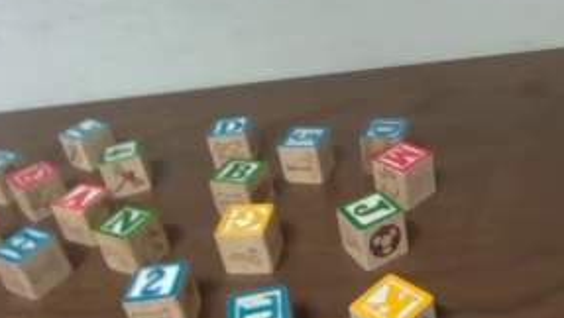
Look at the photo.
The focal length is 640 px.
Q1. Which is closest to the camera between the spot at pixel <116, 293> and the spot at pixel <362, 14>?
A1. the spot at pixel <116, 293>

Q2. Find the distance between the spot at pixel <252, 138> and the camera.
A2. 19.6 inches

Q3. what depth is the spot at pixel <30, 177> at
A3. 19.2 inches

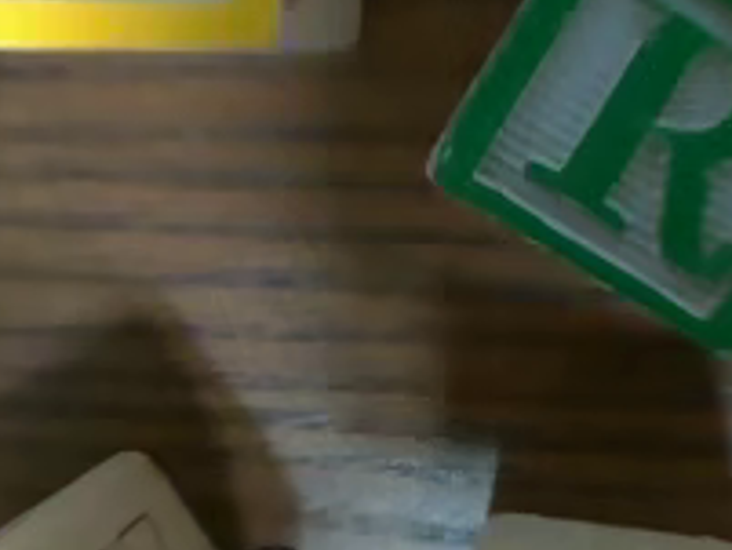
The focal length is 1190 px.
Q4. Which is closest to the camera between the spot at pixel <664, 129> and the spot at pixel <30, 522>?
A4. the spot at pixel <664, 129>

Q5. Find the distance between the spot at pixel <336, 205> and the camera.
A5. 5.2 inches

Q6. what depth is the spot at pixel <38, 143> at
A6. 5.4 inches

